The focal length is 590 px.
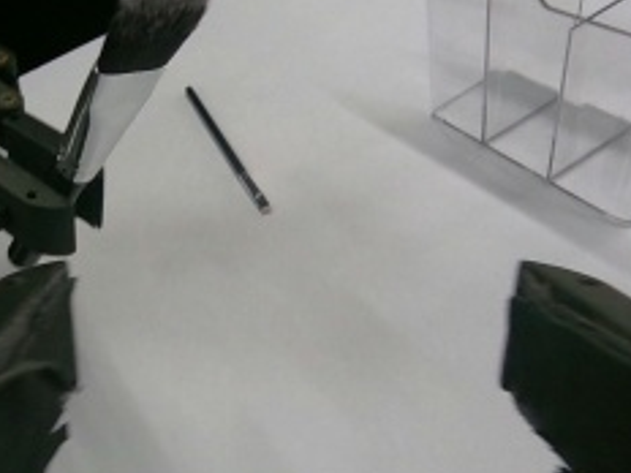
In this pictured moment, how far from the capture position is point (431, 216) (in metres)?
0.299

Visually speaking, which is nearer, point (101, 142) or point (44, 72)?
point (101, 142)

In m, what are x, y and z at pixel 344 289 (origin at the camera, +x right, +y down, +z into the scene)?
(0.012, 0.025, 0.277)

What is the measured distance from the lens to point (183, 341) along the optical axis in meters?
0.272

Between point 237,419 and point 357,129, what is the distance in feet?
0.624

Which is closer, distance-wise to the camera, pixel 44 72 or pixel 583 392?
pixel 583 392

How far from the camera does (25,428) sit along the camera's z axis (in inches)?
2.70

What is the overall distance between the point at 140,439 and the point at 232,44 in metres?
0.316

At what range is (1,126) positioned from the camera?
0.583ft

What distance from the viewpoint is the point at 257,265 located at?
11.67 inches

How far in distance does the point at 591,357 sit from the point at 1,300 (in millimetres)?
78

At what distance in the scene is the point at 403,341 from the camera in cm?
25.3

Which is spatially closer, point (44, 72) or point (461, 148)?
point (461, 148)

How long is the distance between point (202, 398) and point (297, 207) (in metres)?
0.118

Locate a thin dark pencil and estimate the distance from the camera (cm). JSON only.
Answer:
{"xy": [227, 148], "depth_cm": 36.2}

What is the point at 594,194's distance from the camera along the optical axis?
0.279 m

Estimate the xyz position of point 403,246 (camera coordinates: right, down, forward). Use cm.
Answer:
(4.1, 0.5, 28.9)

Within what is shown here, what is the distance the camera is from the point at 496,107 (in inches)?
11.83
